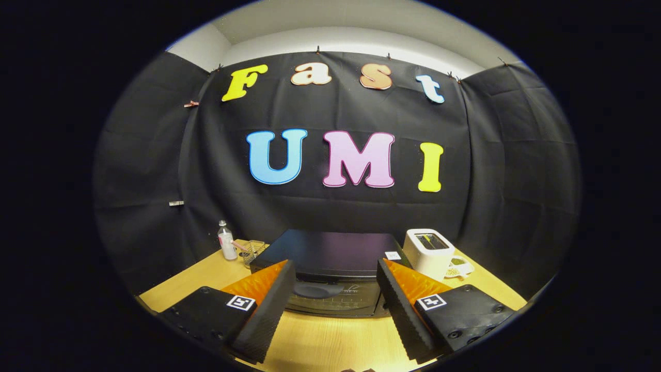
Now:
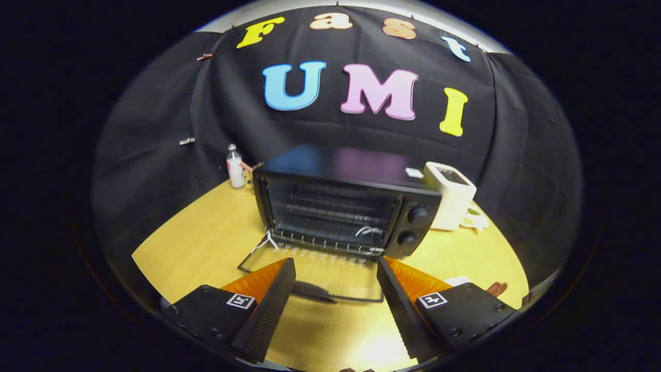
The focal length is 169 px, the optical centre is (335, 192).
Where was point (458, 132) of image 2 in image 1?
[437, 187]
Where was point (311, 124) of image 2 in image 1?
[296, 199]
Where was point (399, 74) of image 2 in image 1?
[377, 138]
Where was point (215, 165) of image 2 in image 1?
[205, 231]
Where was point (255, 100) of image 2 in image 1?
[242, 169]
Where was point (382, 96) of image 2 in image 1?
[362, 166]
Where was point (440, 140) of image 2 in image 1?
[419, 201]
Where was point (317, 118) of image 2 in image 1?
[302, 193]
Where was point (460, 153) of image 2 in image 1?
[440, 207]
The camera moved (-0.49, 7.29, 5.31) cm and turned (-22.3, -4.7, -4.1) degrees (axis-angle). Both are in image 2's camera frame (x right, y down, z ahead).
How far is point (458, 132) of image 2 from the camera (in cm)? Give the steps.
Match in image 1: (437, 187)
Lens distortion: too large to triangulate
Depth ≈ 67.2 cm
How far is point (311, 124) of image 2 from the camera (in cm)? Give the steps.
Match in image 1: (296, 199)
Lens distortion: too large to triangulate
Depth ≈ 74.5 cm
